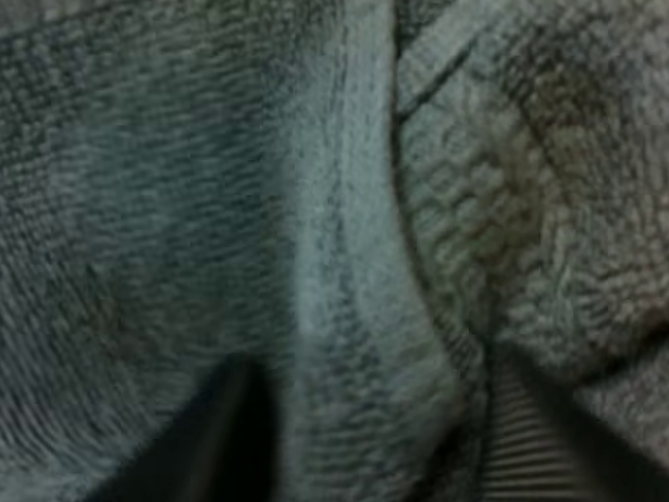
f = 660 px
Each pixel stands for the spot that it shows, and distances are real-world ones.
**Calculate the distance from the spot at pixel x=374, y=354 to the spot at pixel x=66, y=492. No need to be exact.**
The direct distance between the spot at pixel x=374, y=354 and the spot at pixel x=66, y=492 works out to 7 centimetres.

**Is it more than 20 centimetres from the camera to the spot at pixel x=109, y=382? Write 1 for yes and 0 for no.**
0

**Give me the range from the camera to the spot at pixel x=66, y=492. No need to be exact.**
The spot at pixel x=66, y=492 sits 13 centimetres from the camera.

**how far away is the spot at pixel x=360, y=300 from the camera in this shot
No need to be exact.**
From the lens, the spot at pixel x=360, y=300 is about 12 centimetres away.

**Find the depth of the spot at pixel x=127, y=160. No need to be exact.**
The depth at the spot at pixel x=127, y=160 is 12 centimetres.

